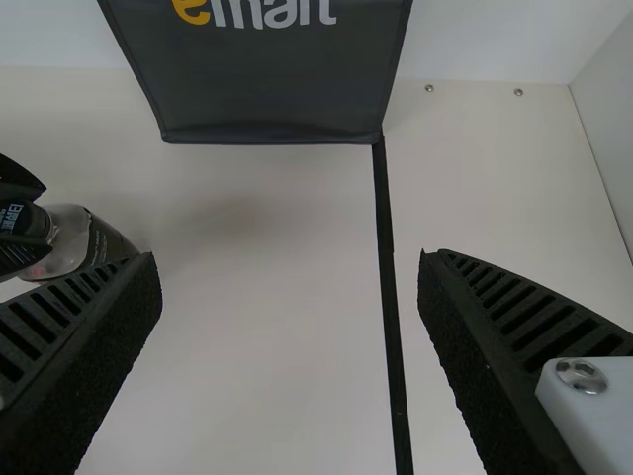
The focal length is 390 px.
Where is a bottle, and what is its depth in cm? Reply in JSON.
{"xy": [51, 241], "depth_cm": 30.3}
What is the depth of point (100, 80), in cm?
56.7
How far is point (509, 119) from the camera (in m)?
0.572
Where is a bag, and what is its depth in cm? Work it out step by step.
Location: (231, 71)
Edge pixels: (134, 72), (395, 72)
Apparent size = 395 - 134 = 261 px
Actual size: about 29.0 cm
Distance from the camera = focal length * actual size / apparent size = 390 * 29.0 / 261 = 43.3 cm
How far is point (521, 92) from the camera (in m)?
0.596
